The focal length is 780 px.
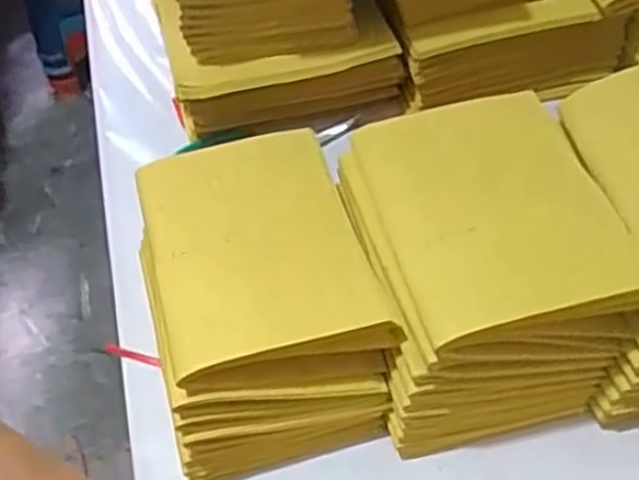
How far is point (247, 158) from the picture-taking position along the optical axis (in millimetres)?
472

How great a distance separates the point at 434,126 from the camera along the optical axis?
465 millimetres

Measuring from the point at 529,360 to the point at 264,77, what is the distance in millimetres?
277

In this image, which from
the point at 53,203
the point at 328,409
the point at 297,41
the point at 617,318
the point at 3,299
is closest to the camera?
the point at 617,318

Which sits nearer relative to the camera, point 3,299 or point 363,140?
point 363,140

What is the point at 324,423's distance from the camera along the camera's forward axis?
429 millimetres

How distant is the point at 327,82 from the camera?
1.865 feet

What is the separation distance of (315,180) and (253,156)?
4.7 centimetres

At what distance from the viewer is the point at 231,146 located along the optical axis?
1.581 ft

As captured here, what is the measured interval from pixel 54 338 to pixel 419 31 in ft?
4.003

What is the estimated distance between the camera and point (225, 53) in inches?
21.90

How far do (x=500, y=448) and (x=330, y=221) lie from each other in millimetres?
163

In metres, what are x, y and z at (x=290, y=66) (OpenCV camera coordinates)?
(-0.021, -0.124, 0.556)

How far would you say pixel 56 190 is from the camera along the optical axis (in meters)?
1.864

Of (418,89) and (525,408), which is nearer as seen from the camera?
(525,408)

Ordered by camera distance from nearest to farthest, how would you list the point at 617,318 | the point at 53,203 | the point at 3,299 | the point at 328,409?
the point at 617,318
the point at 328,409
the point at 3,299
the point at 53,203

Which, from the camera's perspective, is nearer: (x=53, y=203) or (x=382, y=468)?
(x=382, y=468)

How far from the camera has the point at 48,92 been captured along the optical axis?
196.0 cm

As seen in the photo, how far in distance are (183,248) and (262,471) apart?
0.136m

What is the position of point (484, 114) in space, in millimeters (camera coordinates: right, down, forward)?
(98, -74, 464)

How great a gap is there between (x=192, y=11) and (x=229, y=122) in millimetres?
94

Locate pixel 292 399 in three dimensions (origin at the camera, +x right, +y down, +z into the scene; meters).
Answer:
(-0.014, 0.084, 0.409)

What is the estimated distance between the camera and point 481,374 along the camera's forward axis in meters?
0.396
